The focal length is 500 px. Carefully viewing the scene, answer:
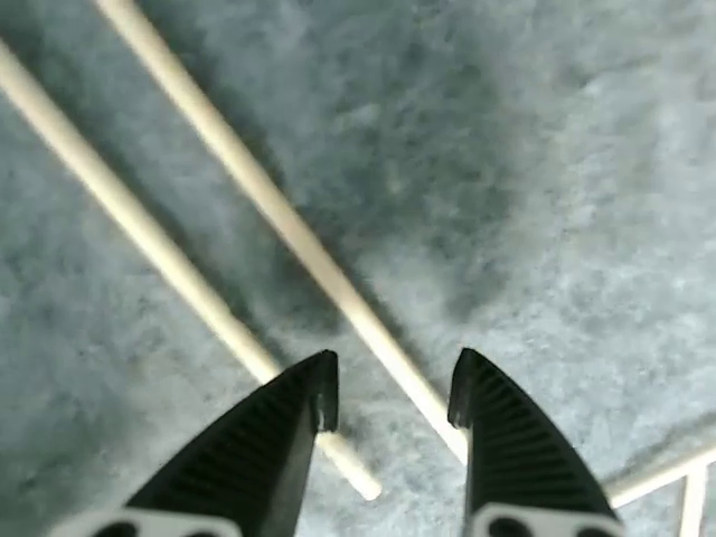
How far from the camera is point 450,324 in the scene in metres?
0.135

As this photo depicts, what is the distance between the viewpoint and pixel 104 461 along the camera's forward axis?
0.122 m

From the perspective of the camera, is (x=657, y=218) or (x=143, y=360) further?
(x=657, y=218)

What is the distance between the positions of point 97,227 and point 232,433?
53 millimetres

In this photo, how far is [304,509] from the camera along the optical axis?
139mm

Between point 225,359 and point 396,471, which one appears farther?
point 396,471

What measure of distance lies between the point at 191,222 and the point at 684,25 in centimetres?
13.0

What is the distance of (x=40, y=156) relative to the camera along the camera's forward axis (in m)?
0.103

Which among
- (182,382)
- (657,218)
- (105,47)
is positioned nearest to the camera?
(105,47)

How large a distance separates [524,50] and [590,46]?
0.018 m

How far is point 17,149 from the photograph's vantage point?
101mm

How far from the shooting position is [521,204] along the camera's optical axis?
131 millimetres

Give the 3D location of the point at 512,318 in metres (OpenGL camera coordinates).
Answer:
(0.039, -0.014, -0.139)

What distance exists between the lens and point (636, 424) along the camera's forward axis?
0.529ft

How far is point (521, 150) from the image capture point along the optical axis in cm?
12.7

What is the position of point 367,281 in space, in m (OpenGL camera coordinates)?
(-0.001, -0.003, -0.126)

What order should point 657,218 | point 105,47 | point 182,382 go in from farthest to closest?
point 657,218
point 182,382
point 105,47

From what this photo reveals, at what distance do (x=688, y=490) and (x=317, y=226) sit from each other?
6.35 inches

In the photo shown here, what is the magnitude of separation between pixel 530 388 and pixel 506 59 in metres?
0.090

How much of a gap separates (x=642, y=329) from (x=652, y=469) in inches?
2.10

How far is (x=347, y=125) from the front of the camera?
115 mm

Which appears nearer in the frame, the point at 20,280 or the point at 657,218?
the point at 20,280

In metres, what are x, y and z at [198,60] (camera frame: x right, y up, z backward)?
(-0.036, 0.043, -0.105)
